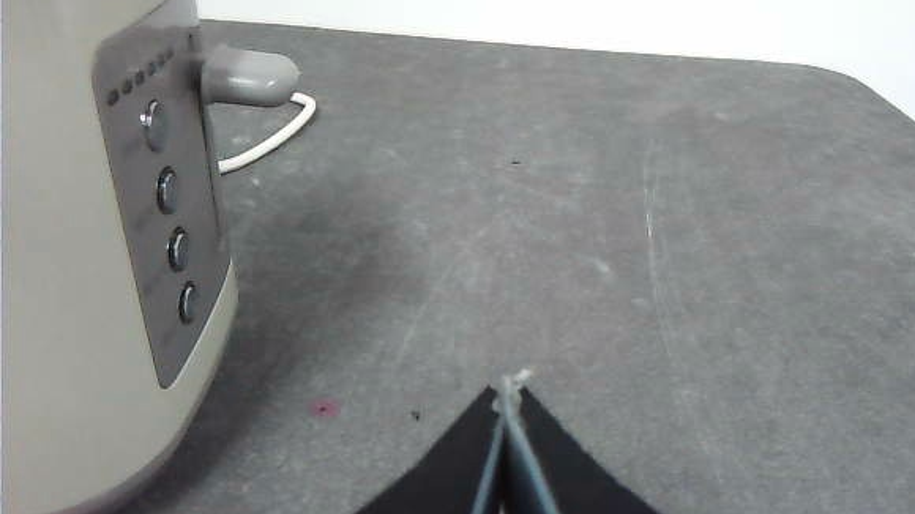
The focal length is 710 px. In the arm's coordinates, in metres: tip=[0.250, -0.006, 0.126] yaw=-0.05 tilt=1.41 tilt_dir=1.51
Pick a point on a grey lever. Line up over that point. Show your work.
Grey lever: at (240, 76)
Spot straight below the gripper: below the picture
Gap right in the picture ≈ -0.096 m
Gap up in the picture ≈ 0.136 m
Picture right, in the arm's axes = (cos(yaw), sin(yaw)) = (cos(-0.05), sin(-0.05)) = (0.999, -0.050)
Picture up, in the arm's axes = (-sin(yaw), cos(yaw)) = (0.050, 0.999)
Move = gap right × picture right + gap up × picture up = -0.096 × (0.999, -0.050) + 0.136 × (0.050, 0.999) = (-0.089, 0.141) m
New position = tip + move = (0.250, -0.006) + (-0.089, 0.141) = (0.161, 0.135) m
Distance to move = √((-0.089)² + 0.141²) = 0.167 m
Already lined up (within 0.02 m)? 0.167 ≥ 0.02, so no
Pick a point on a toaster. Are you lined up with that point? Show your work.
Toaster: at (120, 295)
Spot straight below the gripper: below the picture
Gap right in the picture ≈ -0.109 m
Gap up in the picture ≈ 0.067 m
Picture right, in the arm's axes = (cos(yaw), sin(yaw)) = (cos(-0.05), sin(-0.05)) = (0.999, -0.050)
Picture up, in the arm's axes = (-sin(yaw), cos(yaw)) = (0.050, 0.999)
Move = gap right × picture right + gap up × picture up = -0.109 × (0.999, -0.050) + 0.067 × (0.050, 0.999) = (-0.106, 0.072) m
New position = tip + move = (0.250, -0.006) + (-0.106, 0.072) = (0.144, 0.066) m
Distance to move = √((-0.106)² + 0.072²) = 0.128 m
Lined up (within 0.02 m)? 0.128 ≥ 0.02, so no
